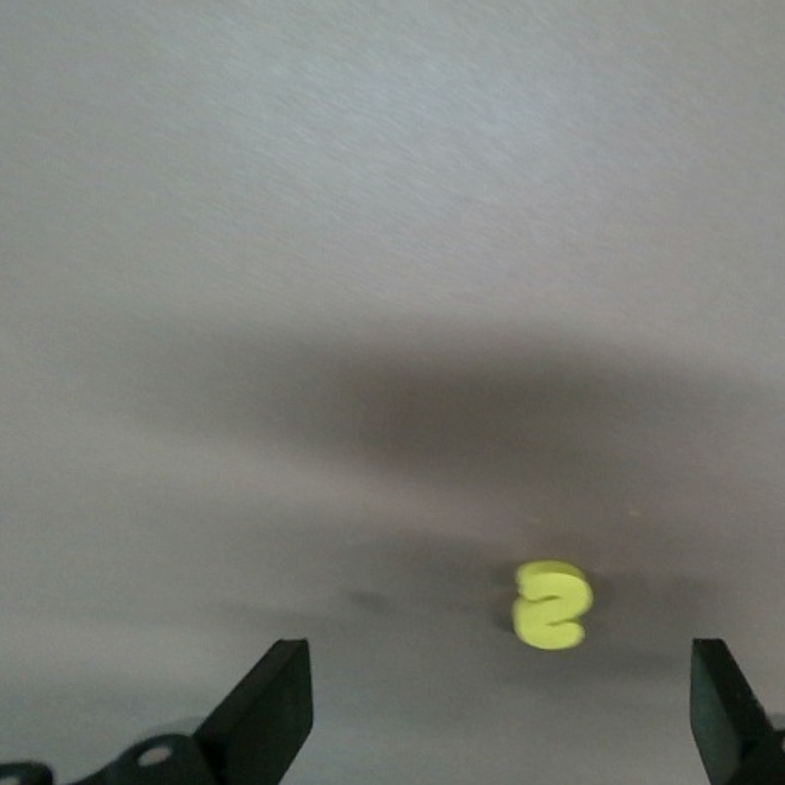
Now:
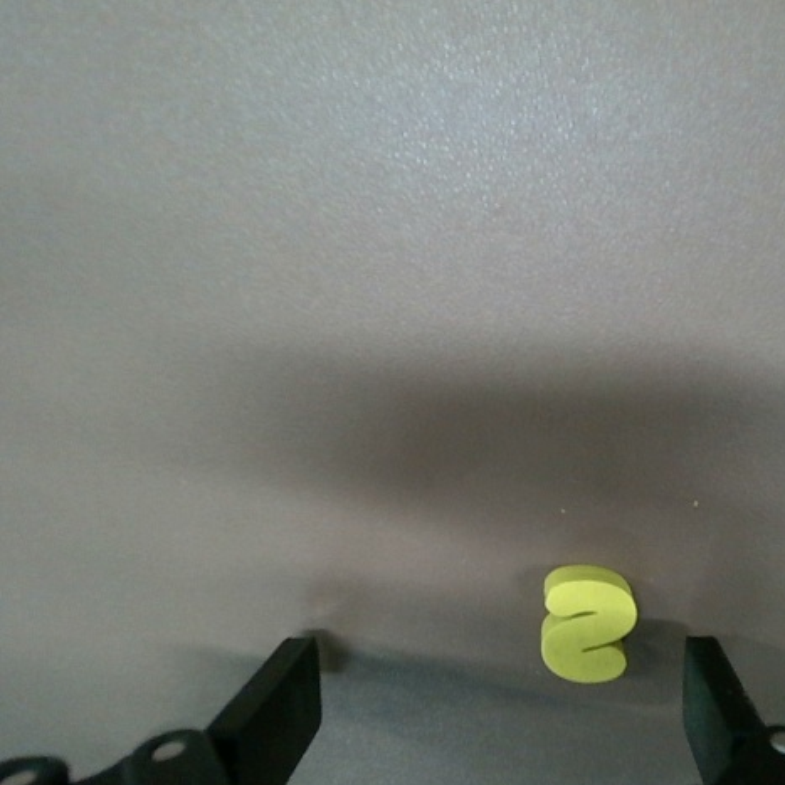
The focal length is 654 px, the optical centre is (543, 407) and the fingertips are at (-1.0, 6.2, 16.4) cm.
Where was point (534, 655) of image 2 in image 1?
[509, 629]
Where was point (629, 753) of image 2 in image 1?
[582, 701]
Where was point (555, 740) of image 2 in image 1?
[524, 693]
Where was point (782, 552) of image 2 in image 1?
[697, 547]
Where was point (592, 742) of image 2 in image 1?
[553, 694]
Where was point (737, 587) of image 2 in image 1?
[665, 576]
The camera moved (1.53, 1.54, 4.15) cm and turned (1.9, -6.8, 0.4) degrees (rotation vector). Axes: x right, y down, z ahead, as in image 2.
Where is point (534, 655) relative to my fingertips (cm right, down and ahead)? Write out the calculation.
In image 1: (509, 629)
Lens distortion: small
Corrected for the turn = (509, 629) rotated by (-1.9, 6.8, -0.4) degrees = (588, 654)
Parallax in x = 588 - 534 = 54 px
Pixels from centre = 588 - 543 = 45 px
Depth = (focal length * move right - pixels from centre * move ahead) / parallax = (654 * 1.53 - 45 * 4.15) / 54 = (1000.62 - 186.75) / 54 = 813.87 / 54 = 15.1 cm
Right of the camera = (x - centre x) * depth / focal length = (534 - 543) * 15.1 / 654 = -0.2 cm
Down from the camera = (y - centre y) * depth / focal length = (655 - 407) * 15.1 / 654 = 5.7 cm
From the fingertips = (right, down, depth) - fingertips = (-0.2, 5.7, 15.1) - (-1.0, 6.2, 16.4) = (0.8, -0.5, -1.3) cm
Would closing now pinch that exact spot? yes
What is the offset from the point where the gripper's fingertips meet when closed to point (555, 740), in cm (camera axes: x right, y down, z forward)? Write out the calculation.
In image 1: (524, 693)
Lens distortion: small
Corrected for the turn = (524, 693) rotated by (-1.9, 6.8, -0.4) degrees = (604, 720)
Parallax in x = 604 - 555 = 49 px
Pixels from centre = 604 - 543 = 61 px
Depth = (focal length * move right - pixels from centre * move ahead) / parallax = (654 * 1.53 - 61 * 4.15) / 49 = (1000.62 - 253.15) / 49 = 747.47 / 49 = 15.3 cm
Right of the camera = (x - centre x) * depth / focal length = (555 - 543) * 15.3 / 654 = 0.3 cm
Down from the camera = (y - centre y) * depth / focal length = (740 - 407) * 15.3 / 654 = 7.8 cm
From the fingertips = (right, down, depth) - fingertips = (0.3, 7.8, 15.3) - (-1.0, 6.2, 16.4) = (1.3, 1.6, -1.1) cm
Would closing now pinch that exact spot? maybe
